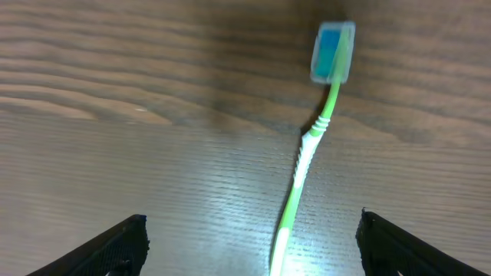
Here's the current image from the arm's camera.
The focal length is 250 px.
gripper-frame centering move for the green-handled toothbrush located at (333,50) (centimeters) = right 5 / up 5
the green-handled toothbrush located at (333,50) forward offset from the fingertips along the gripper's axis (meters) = 0.09
